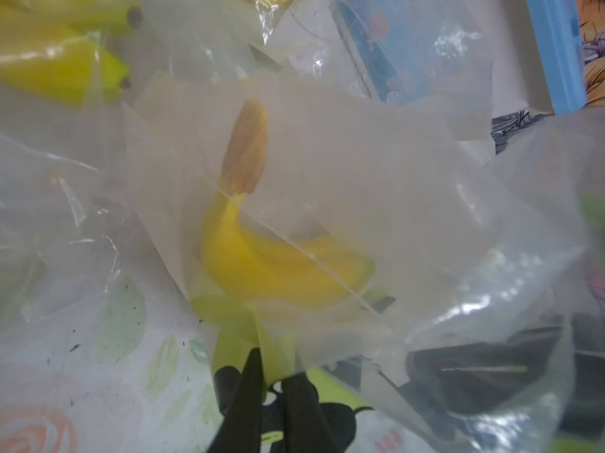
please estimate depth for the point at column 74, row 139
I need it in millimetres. 136 millimetres
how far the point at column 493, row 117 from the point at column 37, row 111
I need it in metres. 0.399 metres
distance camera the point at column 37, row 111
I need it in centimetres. 12.4 centimetres
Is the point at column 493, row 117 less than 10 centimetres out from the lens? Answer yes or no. No
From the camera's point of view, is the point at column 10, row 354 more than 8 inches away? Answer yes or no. No
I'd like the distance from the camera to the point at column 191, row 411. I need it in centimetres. 17.3 centimetres
